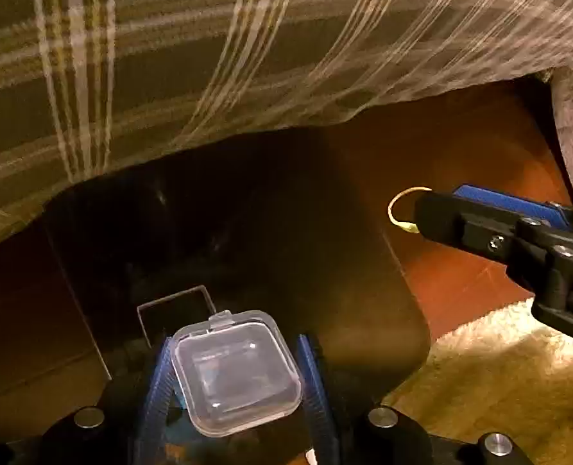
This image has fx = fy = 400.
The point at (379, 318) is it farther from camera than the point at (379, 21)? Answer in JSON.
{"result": true}
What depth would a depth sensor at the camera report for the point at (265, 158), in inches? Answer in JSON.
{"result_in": 15.9}
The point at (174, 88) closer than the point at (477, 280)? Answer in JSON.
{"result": true}
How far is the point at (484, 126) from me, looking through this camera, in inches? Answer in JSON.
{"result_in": 28.3}
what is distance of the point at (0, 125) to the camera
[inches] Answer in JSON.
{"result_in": 2.6}
